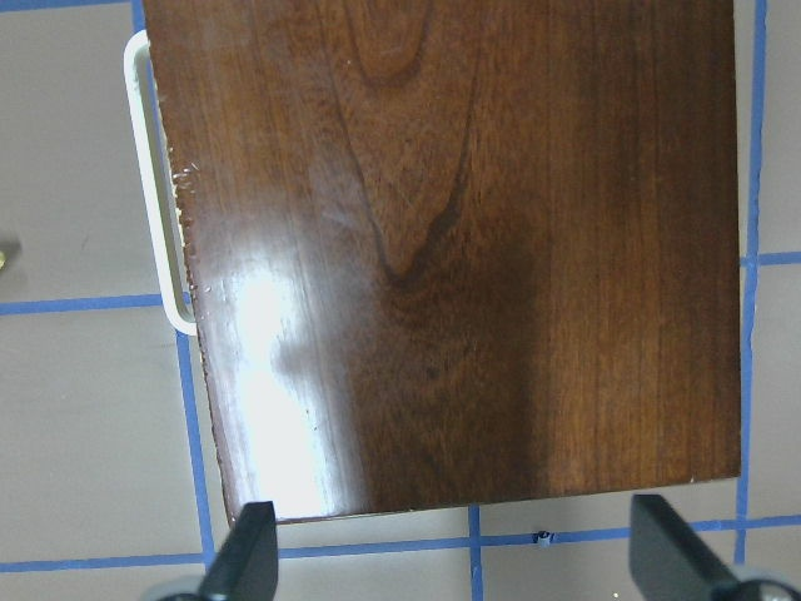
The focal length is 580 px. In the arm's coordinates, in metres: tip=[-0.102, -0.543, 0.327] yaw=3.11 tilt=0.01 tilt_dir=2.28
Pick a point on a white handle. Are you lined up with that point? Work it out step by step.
White handle: at (138, 50)
Spot straight below the gripper: (429, 390)
Error right in the image ≈ -0.152 m
Error up in the image ≈ 0.175 m
Image right, in the arm's axes = (cos(yaw), sin(yaw)) = (cos(3.11), sin(3.11)) = (-1.000, 0.032)
Image up, in the arm's axes = (-sin(yaw), cos(yaw)) = (-0.032, -1.000)
Move = error right × image right + error up × image up = -0.152 × (-1.000, 0.032) + 0.175 × (-0.032, -1.000) = (0.146, -0.180) m
Goal = tip + move = (-0.102, -0.543) + (0.146, -0.180) = (0.044, -0.723) m
Length of the move = √(0.146² + (-0.180)²) = 0.232 m
Lined up (within 0.02 m)? 0.232 ≥ 0.02, so no
